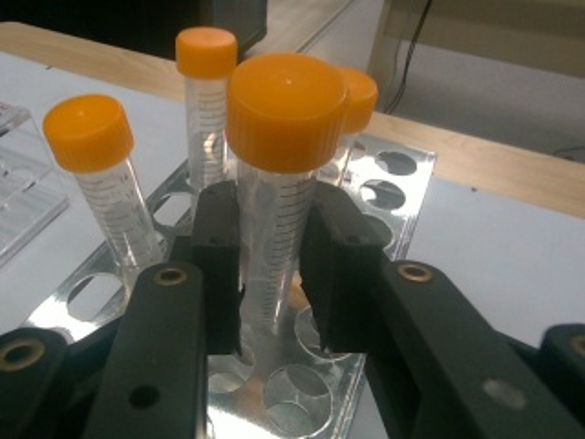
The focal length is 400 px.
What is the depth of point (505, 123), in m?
1.605
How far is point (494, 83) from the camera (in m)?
1.842
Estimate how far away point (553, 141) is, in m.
1.519
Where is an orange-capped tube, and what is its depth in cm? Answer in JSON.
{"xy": [286, 86], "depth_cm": 5.9}
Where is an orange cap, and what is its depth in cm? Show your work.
Pixel: (86, 127)
Edge pixels: (51, 146), (127, 120)
Size in the image = √((127 - 51)² + (146 - 120)²) = 80 px
True size ≈ 2.0 cm
Depth = focal length × true size / size in the image = 400 × 2.0 / 80 = 10.0 cm
